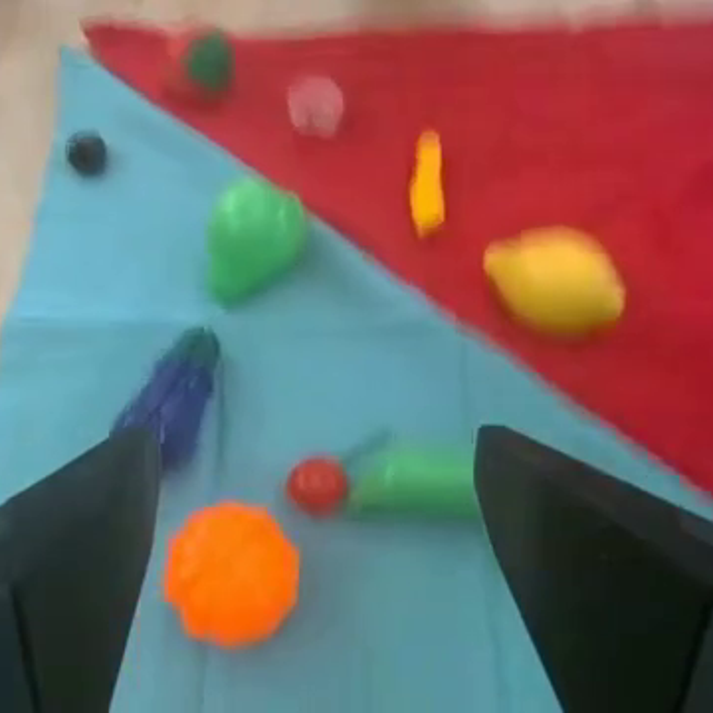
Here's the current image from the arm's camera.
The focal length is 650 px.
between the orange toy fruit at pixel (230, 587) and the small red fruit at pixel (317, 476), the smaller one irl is the small red fruit.
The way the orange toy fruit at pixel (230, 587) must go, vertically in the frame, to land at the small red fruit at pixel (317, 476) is up.
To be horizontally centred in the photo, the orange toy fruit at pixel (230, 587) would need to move right.
